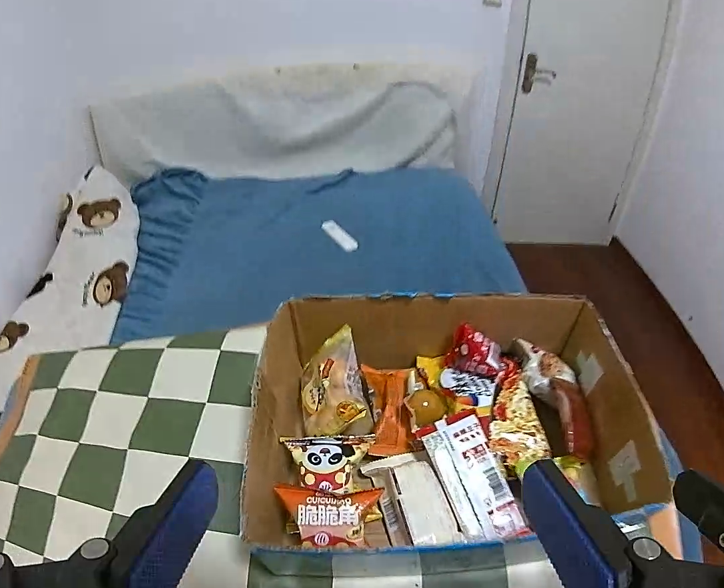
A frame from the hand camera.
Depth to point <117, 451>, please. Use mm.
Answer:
Approximately 373 millimetres.
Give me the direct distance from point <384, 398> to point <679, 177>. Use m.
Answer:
Approximately 2.046 metres.
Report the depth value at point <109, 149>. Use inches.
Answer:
Approximately 55.5 inches.
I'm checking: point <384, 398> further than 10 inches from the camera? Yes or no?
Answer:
Yes.
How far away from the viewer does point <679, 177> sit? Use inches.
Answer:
Approximately 60.4 inches.
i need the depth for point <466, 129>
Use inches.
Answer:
Approximately 63.9 inches.
